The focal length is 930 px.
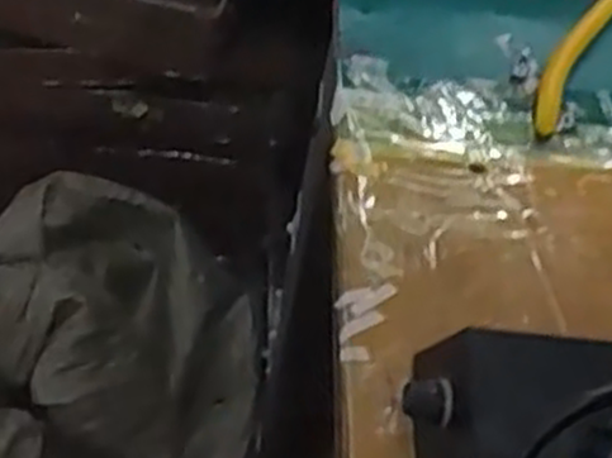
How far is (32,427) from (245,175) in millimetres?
413

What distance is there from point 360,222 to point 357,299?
0.126ft

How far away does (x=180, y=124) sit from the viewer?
3.333 ft

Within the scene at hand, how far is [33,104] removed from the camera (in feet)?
3.287

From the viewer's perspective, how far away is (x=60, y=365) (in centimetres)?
80.6

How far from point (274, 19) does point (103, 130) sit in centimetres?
26.1

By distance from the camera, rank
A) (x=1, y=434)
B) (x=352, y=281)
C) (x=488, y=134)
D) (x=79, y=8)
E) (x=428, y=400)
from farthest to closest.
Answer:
1. (x=79, y=8)
2. (x=1, y=434)
3. (x=488, y=134)
4. (x=352, y=281)
5. (x=428, y=400)

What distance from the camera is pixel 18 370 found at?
0.837m

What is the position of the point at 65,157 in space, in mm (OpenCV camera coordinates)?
(-284, -82, 1079)

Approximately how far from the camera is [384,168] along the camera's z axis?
420 millimetres

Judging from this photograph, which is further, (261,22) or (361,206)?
(261,22)

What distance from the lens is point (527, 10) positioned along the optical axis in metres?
0.478

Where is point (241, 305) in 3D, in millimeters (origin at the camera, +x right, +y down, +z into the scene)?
(-66, 76, 959)

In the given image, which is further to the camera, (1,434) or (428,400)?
(1,434)

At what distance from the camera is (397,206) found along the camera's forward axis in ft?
1.340

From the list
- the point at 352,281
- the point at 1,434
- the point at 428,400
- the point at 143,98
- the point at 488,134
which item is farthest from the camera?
the point at 143,98

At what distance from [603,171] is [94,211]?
2.041ft

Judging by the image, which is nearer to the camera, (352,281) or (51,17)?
(352,281)

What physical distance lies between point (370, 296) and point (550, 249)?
0.259 feet

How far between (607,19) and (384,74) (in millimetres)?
115

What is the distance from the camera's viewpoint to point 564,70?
1.512 feet

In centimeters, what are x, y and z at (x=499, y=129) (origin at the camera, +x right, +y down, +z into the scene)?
(8.6, -4.6, 43.8)

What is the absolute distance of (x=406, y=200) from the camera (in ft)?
1.348
